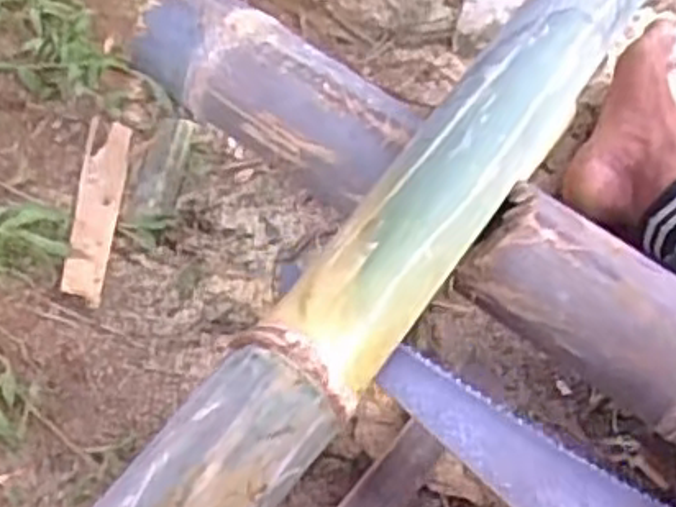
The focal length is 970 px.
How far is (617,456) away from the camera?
2.380 feet

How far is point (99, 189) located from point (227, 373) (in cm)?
34.9

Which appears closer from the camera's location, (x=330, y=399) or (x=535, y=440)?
(x=330, y=399)

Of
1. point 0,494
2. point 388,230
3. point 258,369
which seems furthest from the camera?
point 0,494

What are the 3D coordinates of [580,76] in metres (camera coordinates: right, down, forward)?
(0.185, -0.135, 0.736)

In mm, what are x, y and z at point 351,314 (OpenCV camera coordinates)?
(8, 36, 570)

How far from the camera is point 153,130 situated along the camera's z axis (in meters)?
0.891

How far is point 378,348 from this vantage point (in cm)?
58.9

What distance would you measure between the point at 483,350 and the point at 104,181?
35.8 cm

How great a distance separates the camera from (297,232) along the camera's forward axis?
830 mm

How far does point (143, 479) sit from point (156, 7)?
38.0cm

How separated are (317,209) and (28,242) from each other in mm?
240

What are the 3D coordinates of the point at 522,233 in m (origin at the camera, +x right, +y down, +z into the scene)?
(0.129, -0.014, 0.673)

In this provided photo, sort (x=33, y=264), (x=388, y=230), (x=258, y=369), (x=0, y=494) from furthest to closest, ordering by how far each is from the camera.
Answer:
(x=33, y=264) > (x=0, y=494) > (x=388, y=230) > (x=258, y=369)

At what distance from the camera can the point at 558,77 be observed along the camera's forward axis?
0.700 m

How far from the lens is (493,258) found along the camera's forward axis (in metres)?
0.676

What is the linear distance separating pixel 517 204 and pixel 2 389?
40.2cm

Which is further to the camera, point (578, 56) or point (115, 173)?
point (115, 173)

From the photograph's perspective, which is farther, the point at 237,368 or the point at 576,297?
the point at 576,297

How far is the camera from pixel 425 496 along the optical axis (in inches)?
27.59

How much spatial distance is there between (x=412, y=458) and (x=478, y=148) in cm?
22.6

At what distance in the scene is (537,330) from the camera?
67.2cm

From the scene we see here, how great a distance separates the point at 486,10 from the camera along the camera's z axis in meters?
1.018
